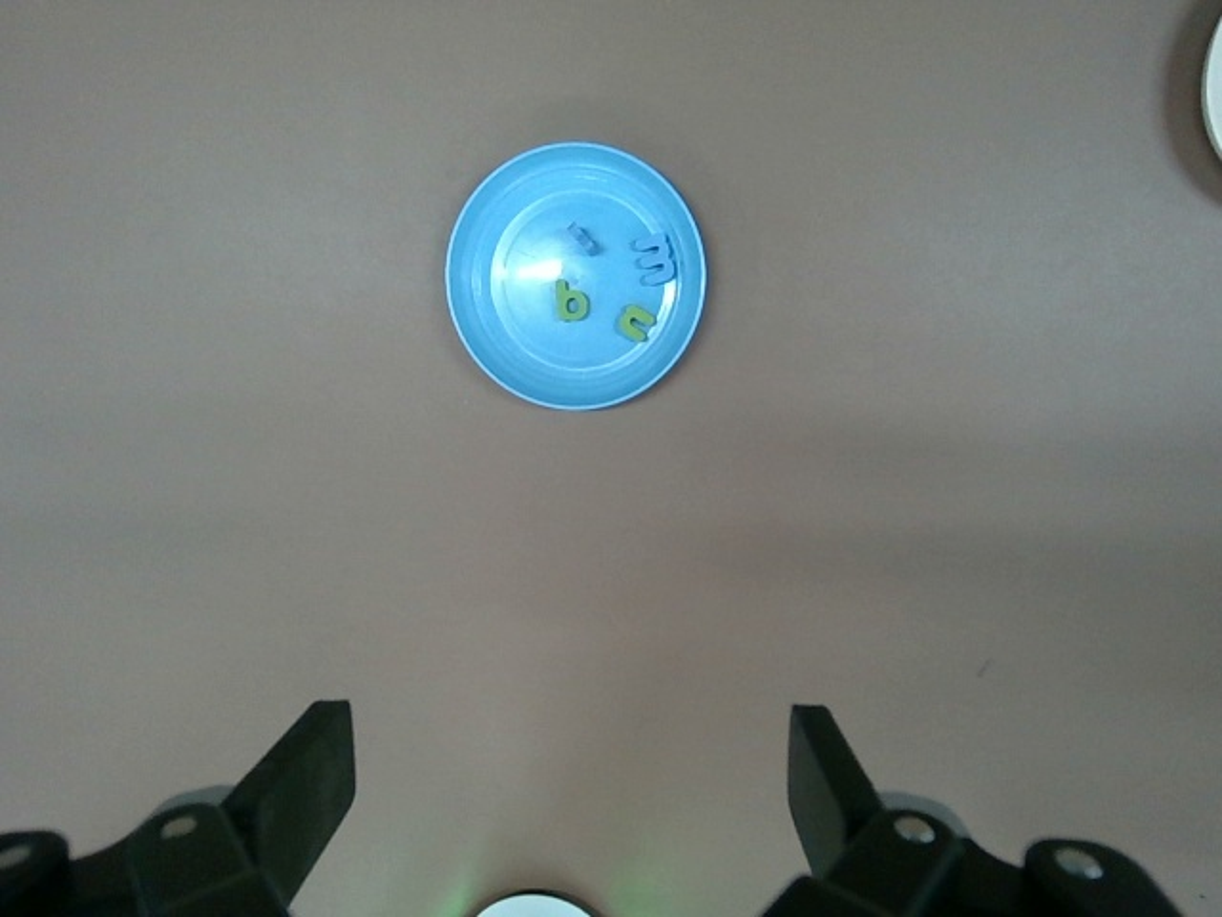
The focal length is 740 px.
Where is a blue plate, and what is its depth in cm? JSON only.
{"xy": [499, 335], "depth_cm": 58.8}
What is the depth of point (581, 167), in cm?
56.1
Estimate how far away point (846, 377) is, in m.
0.596
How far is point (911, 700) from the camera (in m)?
0.645
